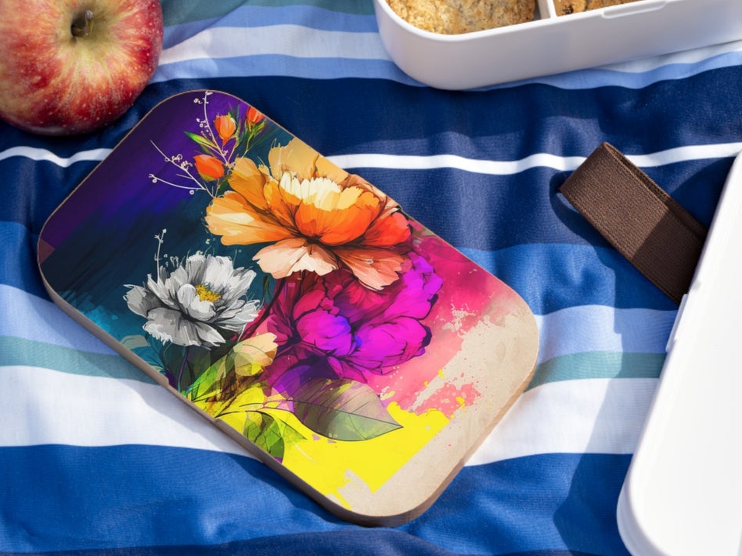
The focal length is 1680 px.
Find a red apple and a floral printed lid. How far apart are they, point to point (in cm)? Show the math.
Red apple: at (57, 29), depth ≈ 61.8 cm
Floral printed lid: at (290, 307), depth ≈ 62.4 cm
Gap across the image ≈ 13.4 cm
Depth gap = 62.4 − 61.8 = 0.6 cm
Straight-line distance = √(gap across the image² + depth gap²) = √(13.4² + 0.6²) = 13.4 cm
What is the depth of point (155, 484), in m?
0.61
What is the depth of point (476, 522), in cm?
60.3
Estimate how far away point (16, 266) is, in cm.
63.6
